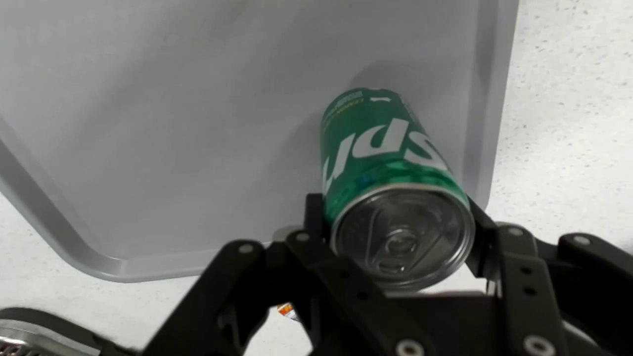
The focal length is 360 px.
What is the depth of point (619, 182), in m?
0.332
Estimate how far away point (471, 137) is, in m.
0.294
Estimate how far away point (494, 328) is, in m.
0.083
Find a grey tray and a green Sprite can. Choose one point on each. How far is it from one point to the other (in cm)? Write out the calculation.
Grey tray: pixel (168, 93), depth ≈ 27.2 cm
Green Sprite can: pixel (398, 216), depth ≈ 13.8 cm
Difference across the image ≈ 16.4 cm
Depth difference = 27.2 - 13.8 = 13.4 cm
Straight-line distance = √(difference across the image² + depth difference²) = √(16.4² + 13.4²) = 21.2 cm
